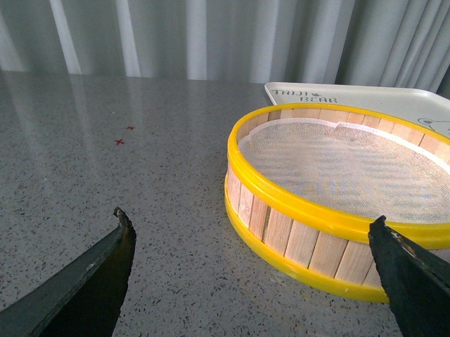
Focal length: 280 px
What's the image-vertical offset of the yellow-rimmed wooden steamer basket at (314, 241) from the gripper's line in the wrist camera? down 6.3 centimeters
Am I to the right of the yellow-rimmed wooden steamer basket, meaning I should slide left? Reply YES or NO. NO
Along the direction of approach, how far does the yellow-rimmed wooden steamer basket lie ahead of the tips? 6.0 centimeters
